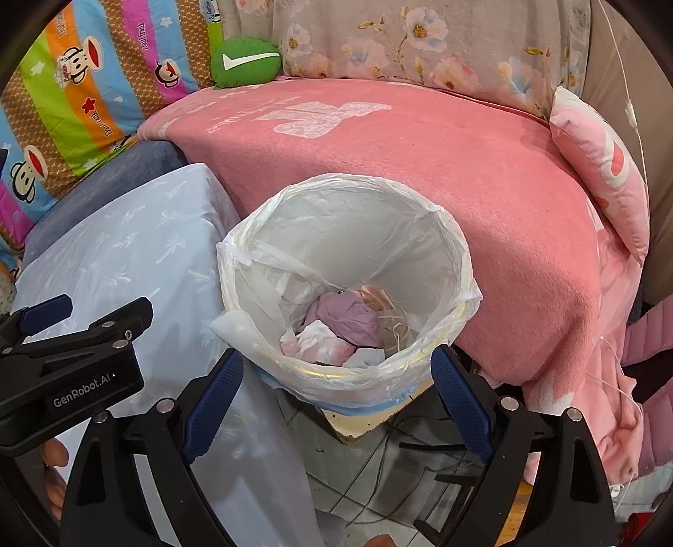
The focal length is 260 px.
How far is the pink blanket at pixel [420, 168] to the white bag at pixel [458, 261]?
0.145 metres

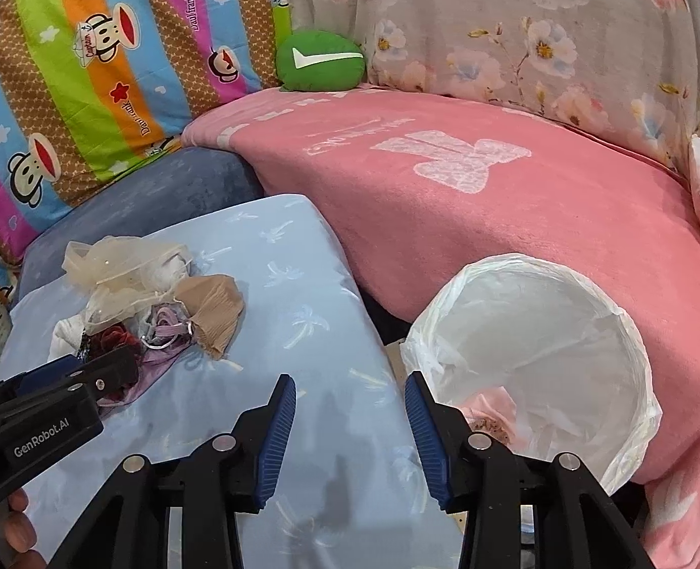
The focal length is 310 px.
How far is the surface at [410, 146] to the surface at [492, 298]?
0.311 metres

